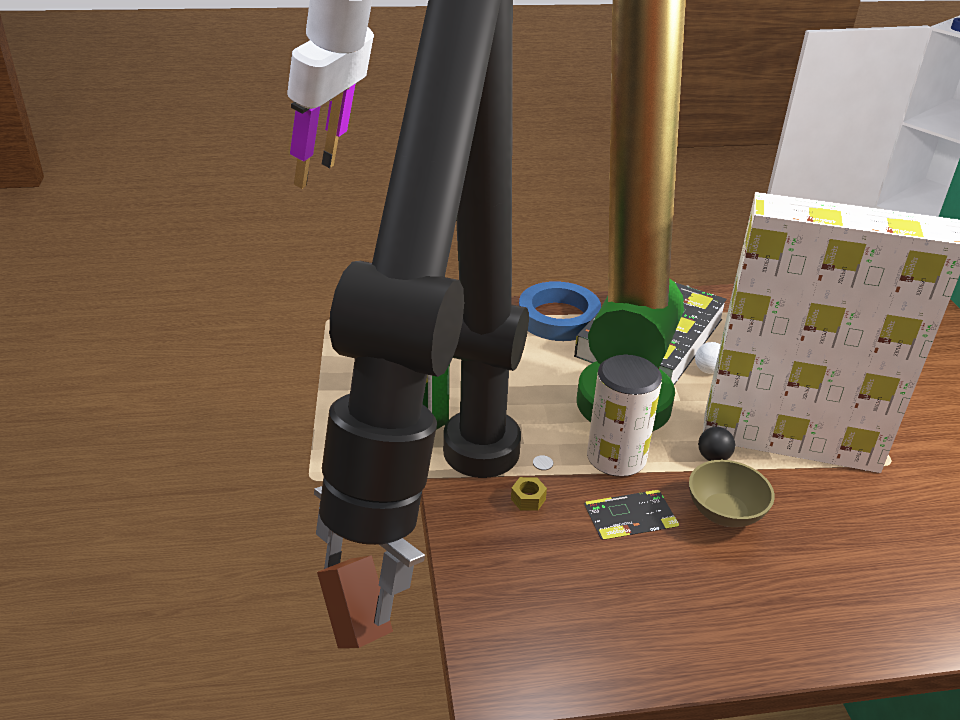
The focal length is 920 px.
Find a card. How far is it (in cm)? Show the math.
Location: (630, 514)
Opposite edges: (592, 521), (669, 508)
Size in pixels = √((669 − 592)² + (521 − 508)²) = 78 px
Physical size ≈ 8.5 cm
Depth = focal length × physical size ÷ size in pixels = 920 × 8.5 ÷ 78 = 100.3 cm
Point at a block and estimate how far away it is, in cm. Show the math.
Location: (353, 601)
Opposite edges: (344, 562), (366, 643)
Size in pixels = √((366 − 344)² + (643 − 562)²) = 84 px
Physical size ≈ 6.1 cm
Depth = focal length × physical size ÷ size in pixels = 920 × 6.1 ÷ 84 = 66.8 cm
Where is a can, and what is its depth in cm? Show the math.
Location: (623, 414)
Opposite edges: (613, 475), (633, 355)
Size in pixels = √((633 − 613)² + (475 − 355)²) = 122 px
Physical size ≈ 13.3 cm
Depth = focal length × physical size ÷ size in pixels = 920 × 13.3 ÷ 122 = 100.3 cm
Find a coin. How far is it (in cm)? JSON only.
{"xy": [542, 462], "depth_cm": 101.3}
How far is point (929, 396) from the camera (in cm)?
113.5
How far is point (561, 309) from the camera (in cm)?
126.7
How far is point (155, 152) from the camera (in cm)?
353.4
